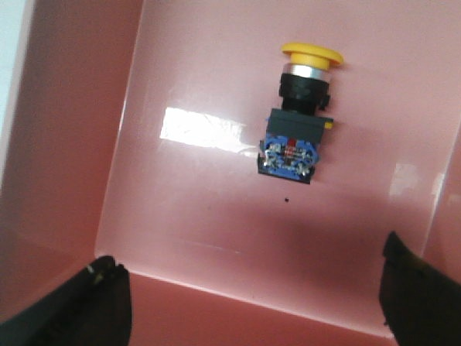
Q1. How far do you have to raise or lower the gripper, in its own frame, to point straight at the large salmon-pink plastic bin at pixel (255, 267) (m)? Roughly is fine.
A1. down 0.08 meters

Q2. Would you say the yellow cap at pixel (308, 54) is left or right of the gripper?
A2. right

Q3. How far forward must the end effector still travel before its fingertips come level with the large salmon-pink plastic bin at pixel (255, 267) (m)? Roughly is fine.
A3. 0.12 meters

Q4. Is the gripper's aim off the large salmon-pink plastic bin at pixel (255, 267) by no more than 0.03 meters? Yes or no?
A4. no

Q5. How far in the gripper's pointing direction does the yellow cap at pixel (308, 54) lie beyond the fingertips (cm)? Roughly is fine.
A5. 13 centimeters

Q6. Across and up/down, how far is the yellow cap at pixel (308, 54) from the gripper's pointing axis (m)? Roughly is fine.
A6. right 0.03 meters and up 0.06 meters

